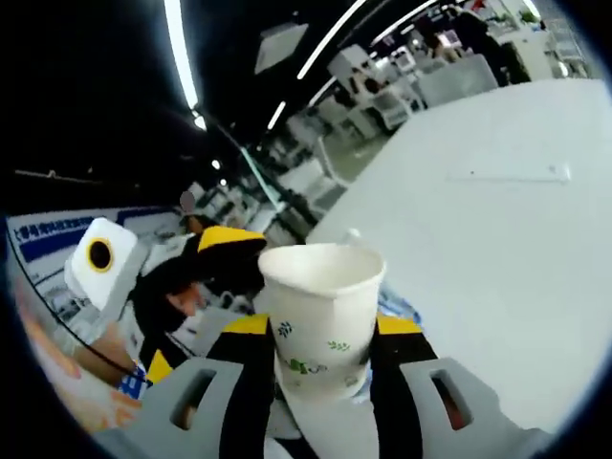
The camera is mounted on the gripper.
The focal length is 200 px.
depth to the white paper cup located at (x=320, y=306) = 0.065 meters
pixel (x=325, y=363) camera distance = 0.071 meters
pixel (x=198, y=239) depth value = 0.127 meters
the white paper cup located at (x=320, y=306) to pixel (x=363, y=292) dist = 0.016 meters
